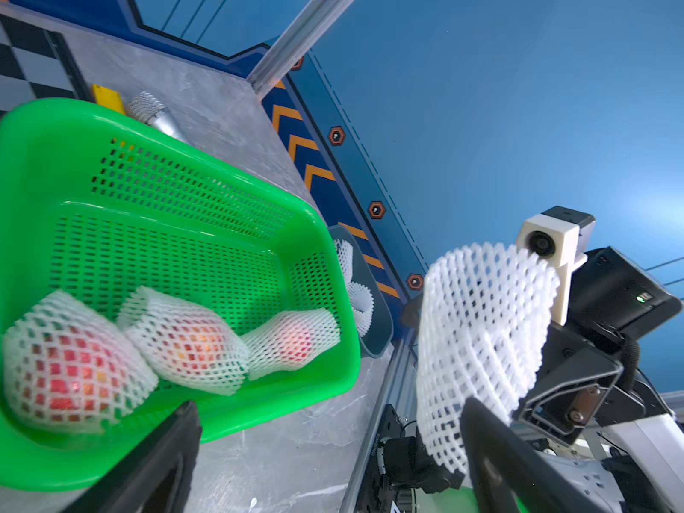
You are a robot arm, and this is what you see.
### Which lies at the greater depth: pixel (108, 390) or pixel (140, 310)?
pixel (140, 310)

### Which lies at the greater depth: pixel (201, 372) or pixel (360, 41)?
pixel (360, 41)

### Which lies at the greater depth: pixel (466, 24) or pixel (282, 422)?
pixel (466, 24)

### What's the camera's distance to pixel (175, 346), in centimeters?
24.5

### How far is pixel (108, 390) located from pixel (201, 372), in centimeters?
7.9

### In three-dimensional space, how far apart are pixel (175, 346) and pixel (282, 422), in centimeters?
20.3

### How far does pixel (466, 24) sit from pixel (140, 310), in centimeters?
68.8

